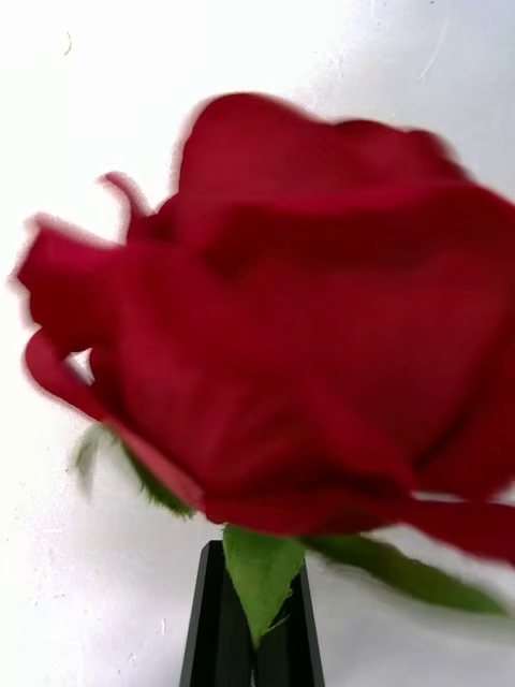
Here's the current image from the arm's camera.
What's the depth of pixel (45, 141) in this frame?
By my estimate, pixel (45, 141) is 11.2 centimetres from the camera.

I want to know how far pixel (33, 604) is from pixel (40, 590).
The estimated distance from pixel (40, 590) to pixel (33, 604) is 0.4 centimetres.

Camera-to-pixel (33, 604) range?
From where the picture was taken, pixel (33, 604) is about 11.3 centimetres away.

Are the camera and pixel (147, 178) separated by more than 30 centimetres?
No

